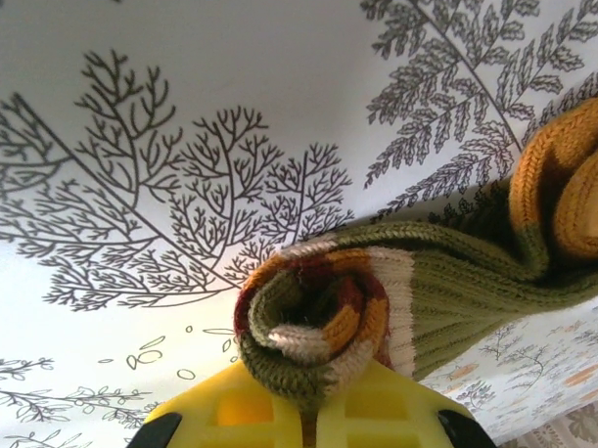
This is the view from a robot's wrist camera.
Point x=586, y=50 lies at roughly 69 mm from the camera.
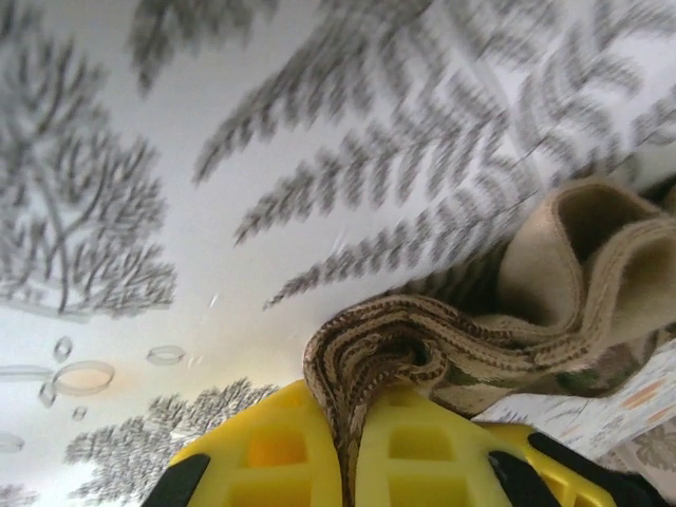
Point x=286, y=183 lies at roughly 59 mm from the camera.
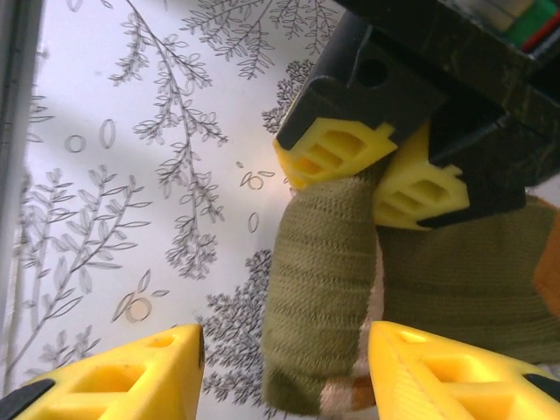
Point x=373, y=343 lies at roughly 89 mm from the camera.
